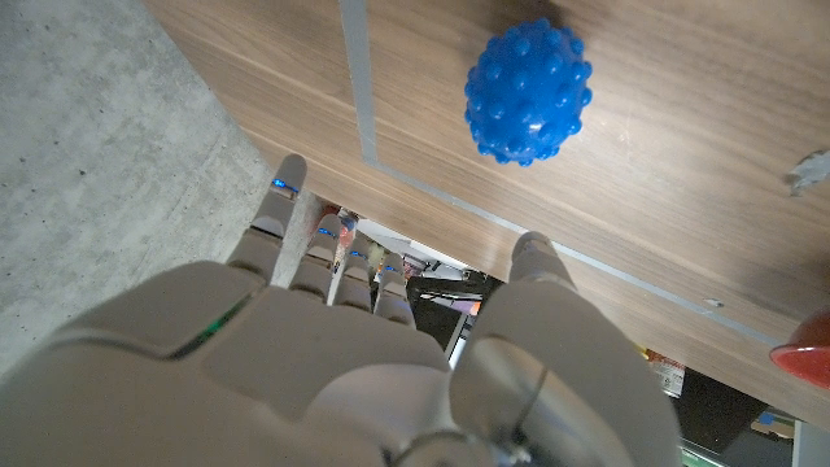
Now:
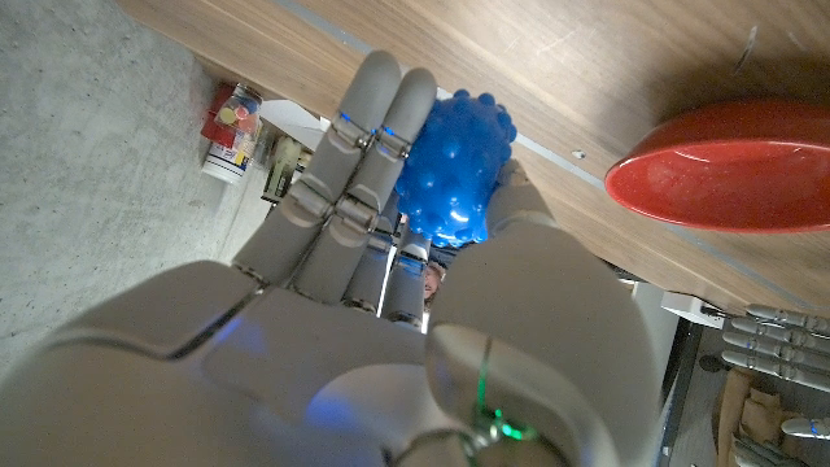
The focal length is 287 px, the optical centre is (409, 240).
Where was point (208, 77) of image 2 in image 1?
[319, 202]
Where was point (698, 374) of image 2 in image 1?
out of view
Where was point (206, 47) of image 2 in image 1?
[330, 194]
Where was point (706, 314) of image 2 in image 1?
out of view
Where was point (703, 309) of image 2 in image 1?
out of view
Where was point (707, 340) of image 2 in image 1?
out of view
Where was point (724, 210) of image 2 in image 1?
out of view
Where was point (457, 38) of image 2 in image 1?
[569, 210]
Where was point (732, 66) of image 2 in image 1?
out of view
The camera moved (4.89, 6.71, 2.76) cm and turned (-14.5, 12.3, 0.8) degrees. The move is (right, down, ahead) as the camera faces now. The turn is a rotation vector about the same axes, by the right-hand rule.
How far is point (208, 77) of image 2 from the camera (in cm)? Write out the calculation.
In image 1: (319, 202)
Lens distortion: small, but non-square pixels can throw off triangulation
Depth ≈ 73.7 cm
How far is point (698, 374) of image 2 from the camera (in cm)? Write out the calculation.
In image 1: out of view, so can't triangulate
Depth ≈ 166.4 cm
